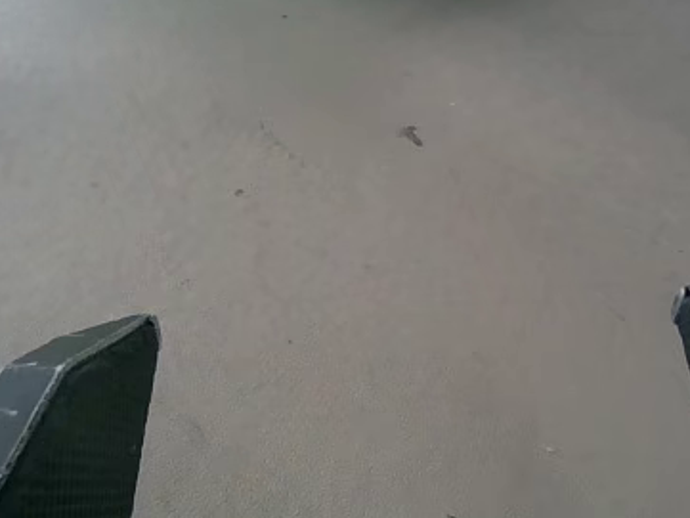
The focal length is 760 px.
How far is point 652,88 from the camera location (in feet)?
0.788

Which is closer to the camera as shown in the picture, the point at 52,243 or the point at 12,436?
the point at 12,436

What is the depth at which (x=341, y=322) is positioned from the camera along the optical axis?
151mm

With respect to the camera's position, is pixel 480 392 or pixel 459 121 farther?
pixel 459 121

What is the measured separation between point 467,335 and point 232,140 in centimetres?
7.8

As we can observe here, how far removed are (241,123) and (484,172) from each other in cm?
6.3

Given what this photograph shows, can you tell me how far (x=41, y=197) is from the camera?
164 millimetres

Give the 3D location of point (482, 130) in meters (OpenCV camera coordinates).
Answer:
(0.038, -0.035, 0.208)

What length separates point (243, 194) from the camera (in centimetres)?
17.5

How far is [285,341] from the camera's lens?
14.6cm

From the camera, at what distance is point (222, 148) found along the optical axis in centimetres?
18.6

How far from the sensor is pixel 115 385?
3.40 inches

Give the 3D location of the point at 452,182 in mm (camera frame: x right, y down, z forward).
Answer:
(27, -19, 189)

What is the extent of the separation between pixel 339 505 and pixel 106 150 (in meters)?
0.103

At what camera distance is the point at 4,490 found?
6.1 centimetres

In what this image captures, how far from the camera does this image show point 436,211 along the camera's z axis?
0.181m

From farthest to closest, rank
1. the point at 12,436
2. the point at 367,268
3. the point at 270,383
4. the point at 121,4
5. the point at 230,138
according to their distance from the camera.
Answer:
the point at 121,4 → the point at 230,138 → the point at 367,268 → the point at 270,383 → the point at 12,436

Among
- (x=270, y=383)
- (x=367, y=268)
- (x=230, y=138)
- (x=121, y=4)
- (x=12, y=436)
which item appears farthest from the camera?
(x=121, y=4)

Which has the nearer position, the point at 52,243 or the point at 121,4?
the point at 52,243

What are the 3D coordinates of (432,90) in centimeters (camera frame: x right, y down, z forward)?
(2.5, -4.8, 21.9)

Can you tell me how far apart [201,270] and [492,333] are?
6.1 centimetres

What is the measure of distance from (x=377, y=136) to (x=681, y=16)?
158 millimetres
